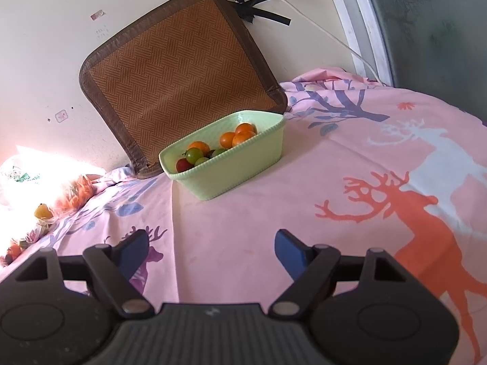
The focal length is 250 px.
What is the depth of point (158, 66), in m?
0.508
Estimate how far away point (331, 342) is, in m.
0.041
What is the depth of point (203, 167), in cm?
28.5
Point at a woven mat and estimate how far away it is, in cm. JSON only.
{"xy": [179, 81], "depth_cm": 52.3}
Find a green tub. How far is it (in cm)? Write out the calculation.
Location: (233, 177)
Opposite edges: (174, 180), (285, 122)
Apparent size = √((285 − 174)² + (180 − 122)²) = 125 px
Physical size ≈ 15.1 cm
Distance from the camera = focal length × physical size / apparent size = 250 × 15.1 / 125 = 30.2 cm
